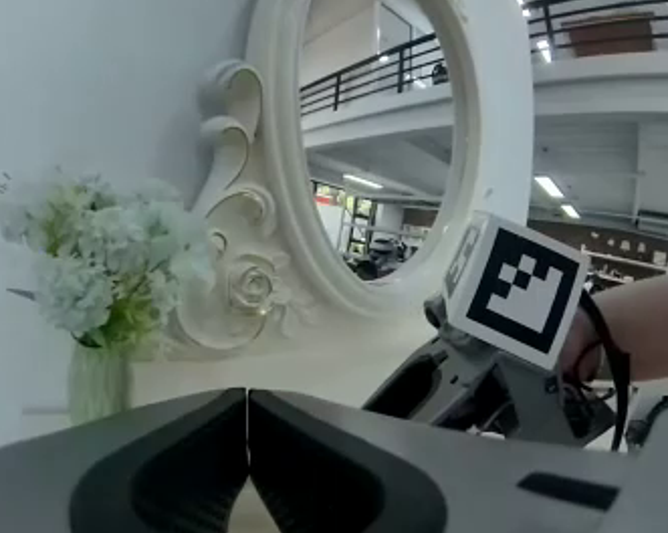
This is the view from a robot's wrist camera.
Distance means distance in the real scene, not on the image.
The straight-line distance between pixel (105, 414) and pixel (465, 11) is 882 mm.
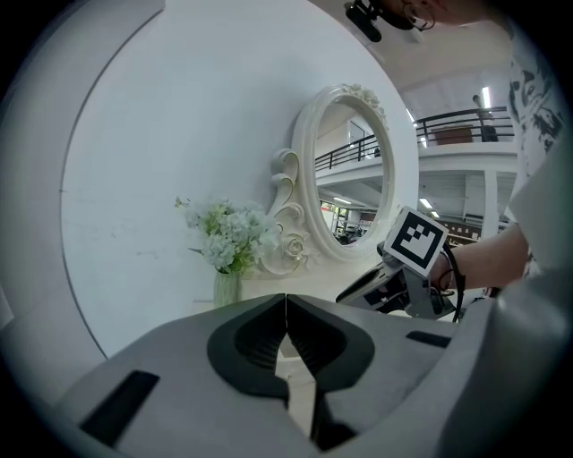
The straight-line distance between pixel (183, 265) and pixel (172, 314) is 169 mm.
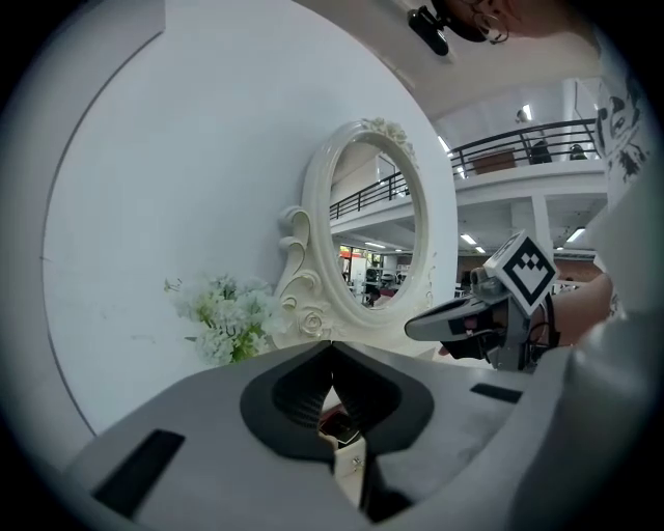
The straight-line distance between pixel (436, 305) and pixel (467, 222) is 3944 mm.
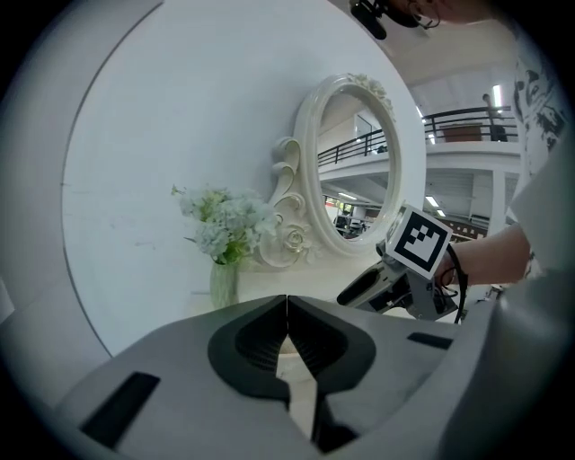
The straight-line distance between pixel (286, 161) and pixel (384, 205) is 508 mm.
